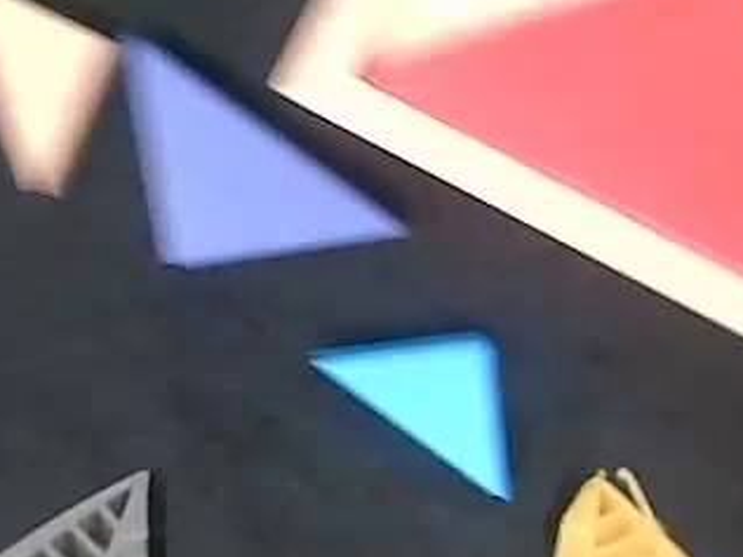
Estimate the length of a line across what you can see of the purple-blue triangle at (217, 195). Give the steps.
True size ≈ 3.6 cm
Edges: (165, 262), (273, 125)
Apparent size = √((273 - 165)² + (262 - 125)²) = 174 px
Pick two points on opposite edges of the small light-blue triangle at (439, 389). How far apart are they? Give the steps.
True size ≈ 2.5 cm
Edges: (406, 436), (479, 335)
Apparent size = √((479 - 406)² + (436 - 335)²) = 125 px
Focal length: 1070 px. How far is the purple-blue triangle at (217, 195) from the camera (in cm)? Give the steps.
Distance from the camera = focal length × true size / apparent size = 1070 × 3.6 / 174 = 22.1 cm
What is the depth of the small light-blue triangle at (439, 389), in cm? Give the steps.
Distance from the camera = focal length × true size / apparent size = 1070 × 2.5 / 125 = 21.4 cm
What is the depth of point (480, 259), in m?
0.215
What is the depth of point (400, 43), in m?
0.204
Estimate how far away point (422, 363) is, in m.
0.215
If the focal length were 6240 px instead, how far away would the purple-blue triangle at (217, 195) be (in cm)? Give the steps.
Distance from the camera = focal length × true size / apparent size = 6240 × 3.6 / 174 = 129.1 cm
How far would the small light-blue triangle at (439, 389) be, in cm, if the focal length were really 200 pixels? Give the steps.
Distance from the camera = focal length × true size / apparent size = 200 × 2.5 / 125 = 4.0 cm
